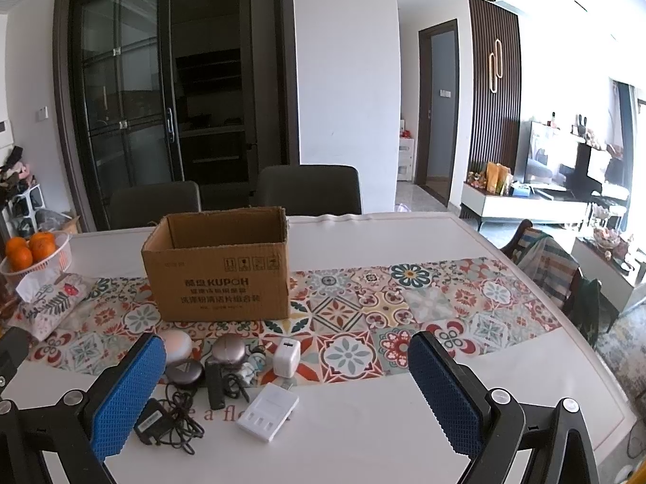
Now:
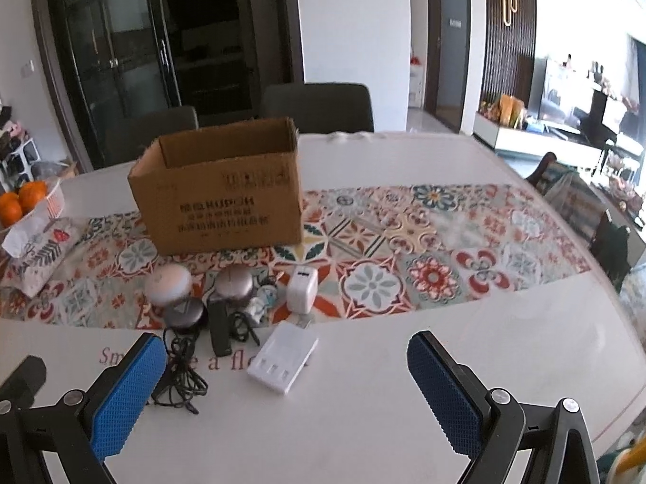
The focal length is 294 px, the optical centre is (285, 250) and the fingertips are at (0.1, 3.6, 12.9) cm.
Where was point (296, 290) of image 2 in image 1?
[281, 358]
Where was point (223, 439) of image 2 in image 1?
[216, 475]
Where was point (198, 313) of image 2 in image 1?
[197, 373]
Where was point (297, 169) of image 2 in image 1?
[286, 256]
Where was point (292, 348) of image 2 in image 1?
[277, 405]
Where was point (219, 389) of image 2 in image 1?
[213, 436]
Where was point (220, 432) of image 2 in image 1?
[213, 470]
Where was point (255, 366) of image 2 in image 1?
[244, 418]
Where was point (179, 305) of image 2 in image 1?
[181, 365]
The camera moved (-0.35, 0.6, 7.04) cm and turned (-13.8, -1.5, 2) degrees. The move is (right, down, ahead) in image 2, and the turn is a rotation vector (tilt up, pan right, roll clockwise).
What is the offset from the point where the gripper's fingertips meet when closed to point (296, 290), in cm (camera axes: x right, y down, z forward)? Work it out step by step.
In image 1: (281, 358)
Lens distortion: small
With the camera's turn undone = (281, 358) rotated by (13.8, 1.5, -2) degrees = (291, 283)
Shift in y = 283 - 290 = -7 px, too small to triangulate
Depth by eye ≈ 33.0 cm
Right of the camera = (x - centre x) × depth / focal length = (296 - 285) × 33.0 / 294 = 1.2 cm
Down from the camera = (y - centre y) × depth / focal length = (290 - 250) × 33.0 / 294 = 4.5 cm
Offset = (right, down, depth) - fingertips = (1.2, 4.5, 33.0) - (0.1, 3.6, 12.9) = (1.1, 0.9, 20.1) cm
Would the fingertips close on that exact spot? no
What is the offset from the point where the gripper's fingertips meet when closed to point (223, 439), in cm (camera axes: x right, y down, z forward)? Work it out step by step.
In image 1: (216, 475)
Lens distortion: too large to triangulate
Depth by eye ≈ 24.9 cm
Right of the camera ≈ -6.2 cm
Down from the camera ≈ 19.1 cm
Offset = (right, down, depth) - fingertips = (-6.2, 19.1, 24.9) - (0.1, 3.6, 12.9) = (-6.3, 15.5, 12.0) cm
Would the fingertips close on that exact spot? no
